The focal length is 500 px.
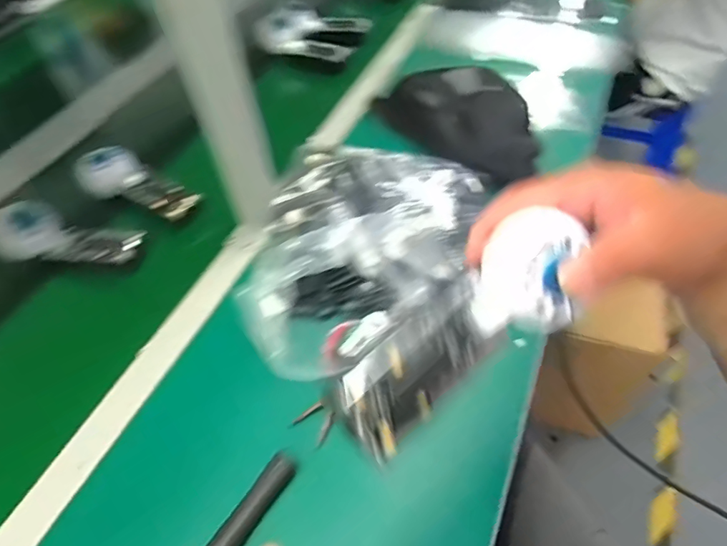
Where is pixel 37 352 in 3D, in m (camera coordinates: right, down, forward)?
(-0.340, 0.083, 0.537)

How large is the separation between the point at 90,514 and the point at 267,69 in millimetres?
772

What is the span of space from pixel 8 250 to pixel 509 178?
61.1 cm

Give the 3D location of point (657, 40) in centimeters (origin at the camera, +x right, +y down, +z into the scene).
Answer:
(70.1, -55.2, 117.7)

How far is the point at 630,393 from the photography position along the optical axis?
3.445 ft

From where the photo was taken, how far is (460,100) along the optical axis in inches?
26.22

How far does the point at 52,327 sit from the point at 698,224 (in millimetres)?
600

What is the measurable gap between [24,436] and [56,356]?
0.083m

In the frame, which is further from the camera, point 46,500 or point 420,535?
point 420,535

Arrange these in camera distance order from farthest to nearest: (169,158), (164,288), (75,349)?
(169,158), (164,288), (75,349)

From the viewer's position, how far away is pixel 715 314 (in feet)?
1.053

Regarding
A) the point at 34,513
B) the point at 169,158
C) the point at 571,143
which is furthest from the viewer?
the point at 169,158

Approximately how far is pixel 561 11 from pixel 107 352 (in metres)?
1.051

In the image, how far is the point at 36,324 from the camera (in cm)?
54.4

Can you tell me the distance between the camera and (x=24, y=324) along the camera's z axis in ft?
1.763

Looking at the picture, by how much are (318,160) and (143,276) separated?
26.3cm

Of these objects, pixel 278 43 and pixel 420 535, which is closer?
pixel 420 535

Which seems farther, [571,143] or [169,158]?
[169,158]

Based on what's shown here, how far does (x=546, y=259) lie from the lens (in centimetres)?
26.3

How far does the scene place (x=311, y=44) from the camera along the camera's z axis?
35.77 inches

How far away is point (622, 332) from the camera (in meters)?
0.896

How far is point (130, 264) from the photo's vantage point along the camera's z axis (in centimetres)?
61.3

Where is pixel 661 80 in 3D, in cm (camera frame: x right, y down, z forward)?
(72.9, -46.9, 120.8)
